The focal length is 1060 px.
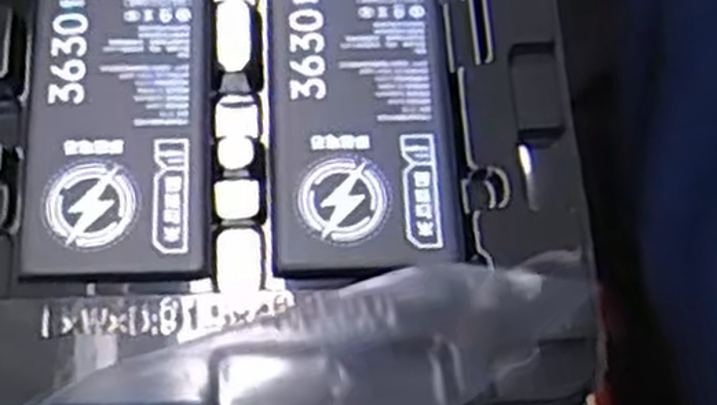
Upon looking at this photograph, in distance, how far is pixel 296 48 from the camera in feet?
0.861

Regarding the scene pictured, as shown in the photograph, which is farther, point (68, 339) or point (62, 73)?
point (62, 73)

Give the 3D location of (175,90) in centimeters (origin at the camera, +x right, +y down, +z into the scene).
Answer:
(-4.5, -2.7, 25.6)

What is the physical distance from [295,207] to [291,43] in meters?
0.043

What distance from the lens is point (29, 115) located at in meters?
0.253

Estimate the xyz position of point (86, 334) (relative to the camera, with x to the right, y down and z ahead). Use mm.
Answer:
(-60, 29, 231)

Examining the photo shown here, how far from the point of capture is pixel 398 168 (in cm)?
25.3

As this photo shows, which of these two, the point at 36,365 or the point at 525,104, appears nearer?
the point at 36,365

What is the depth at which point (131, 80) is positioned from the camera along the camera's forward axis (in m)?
0.256

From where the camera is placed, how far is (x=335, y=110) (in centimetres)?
25.7

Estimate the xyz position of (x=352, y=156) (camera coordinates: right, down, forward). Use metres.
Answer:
(-0.001, -0.011, 0.253)

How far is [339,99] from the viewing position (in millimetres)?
258

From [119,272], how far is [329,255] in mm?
48

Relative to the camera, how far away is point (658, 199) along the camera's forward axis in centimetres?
34.3

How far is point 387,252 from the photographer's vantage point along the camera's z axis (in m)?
0.246

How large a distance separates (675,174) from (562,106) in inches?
3.21

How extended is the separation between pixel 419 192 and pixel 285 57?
0.048 metres

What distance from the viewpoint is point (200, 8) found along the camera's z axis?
0.264 m

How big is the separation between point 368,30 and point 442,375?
0.086m

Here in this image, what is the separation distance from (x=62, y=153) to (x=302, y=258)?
63 mm
